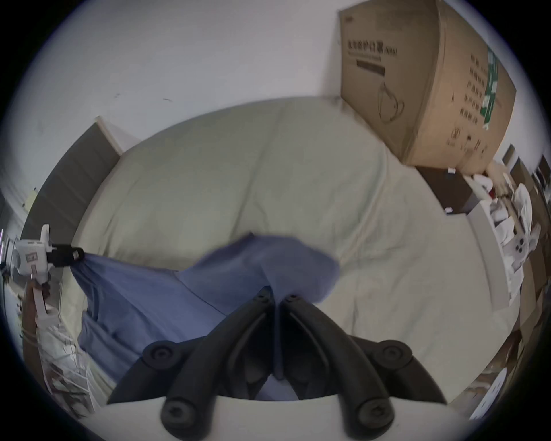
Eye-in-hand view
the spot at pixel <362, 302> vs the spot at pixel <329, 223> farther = the spot at pixel <329, 223>
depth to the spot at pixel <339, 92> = 643 millimeters
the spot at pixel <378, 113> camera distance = 391 millimeters
